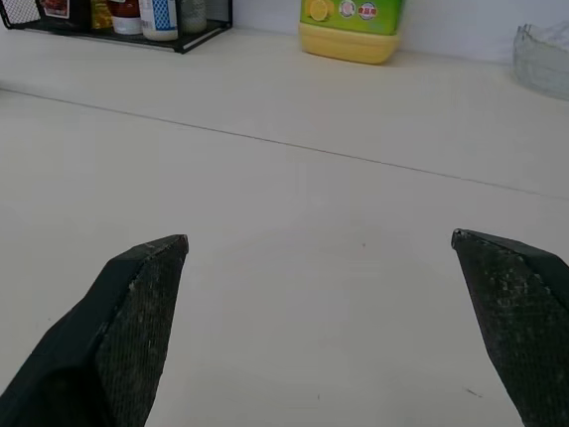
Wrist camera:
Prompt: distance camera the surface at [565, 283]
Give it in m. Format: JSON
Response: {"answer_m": 0.069}

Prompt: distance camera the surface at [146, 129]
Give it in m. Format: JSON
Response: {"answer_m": 0.340}

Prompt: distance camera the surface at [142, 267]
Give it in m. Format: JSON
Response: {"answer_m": 0.075}

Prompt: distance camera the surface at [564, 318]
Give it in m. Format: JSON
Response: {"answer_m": 0.064}

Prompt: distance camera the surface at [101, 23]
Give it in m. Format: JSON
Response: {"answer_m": 0.603}

